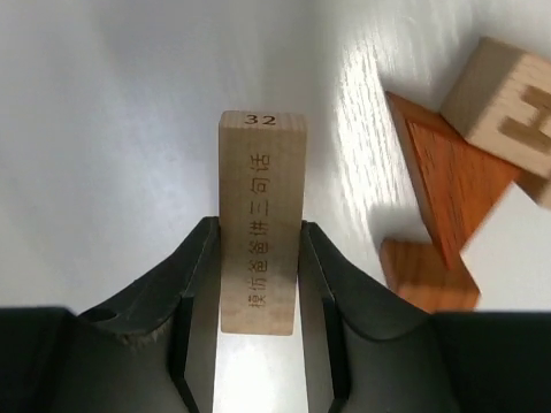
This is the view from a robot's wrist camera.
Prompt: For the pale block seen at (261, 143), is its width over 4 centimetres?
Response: no

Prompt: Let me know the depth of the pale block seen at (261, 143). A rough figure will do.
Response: 0.12 metres

